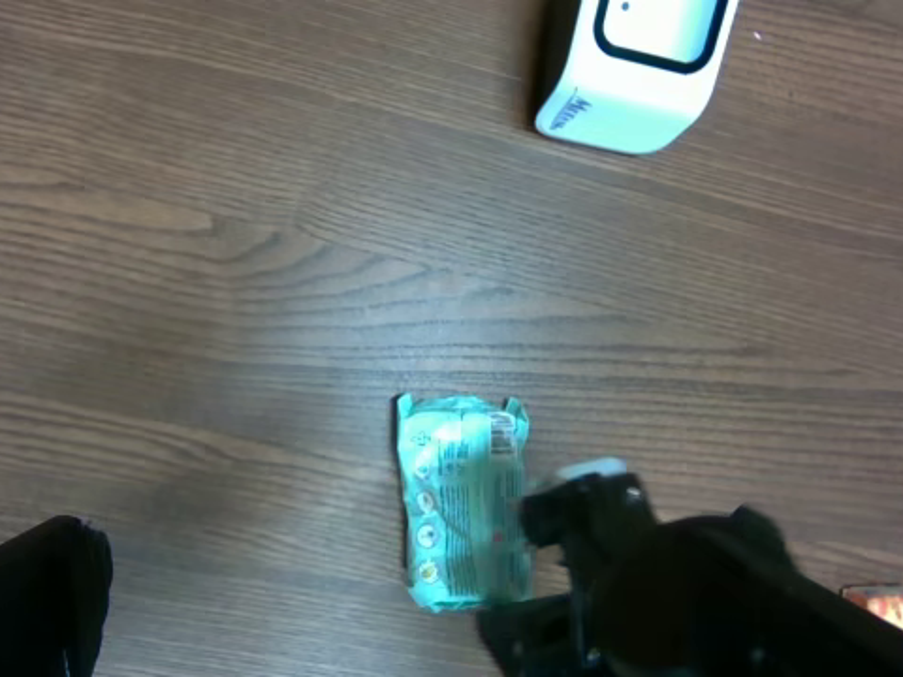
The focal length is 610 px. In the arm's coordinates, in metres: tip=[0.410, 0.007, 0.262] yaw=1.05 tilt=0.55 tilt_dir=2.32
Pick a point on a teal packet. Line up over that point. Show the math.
Teal packet: at (463, 435)
Spot straight below the gripper: (302, 429)
Gap right in the picture ≈ 0.095 m
Gap up in the picture ≈ -0.003 m
Picture right, in the arm's axes = (cos(yaw), sin(yaw)) = (cos(1.05), sin(1.05)) = (0.498, 0.867)
Picture up, in the arm's axes = (-sin(yaw), cos(yaw)) = (-0.867, 0.498)
Move = gap right * picture right + gap up * picture up = 0.095 * (0.498, 0.867) + (-0.003) * (-0.867, 0.498) = (0.050, 0.081) m
New position = tip + move = (0.410, 0.007) + (0.050, 0.081) = (0.460, 0.088) m
Length of the move = sqrt(0.050^2 + 0.081^2) = 0.095 m
Lined up to begin with (within 0.02 m)? 0.095 >= 0.02, so no
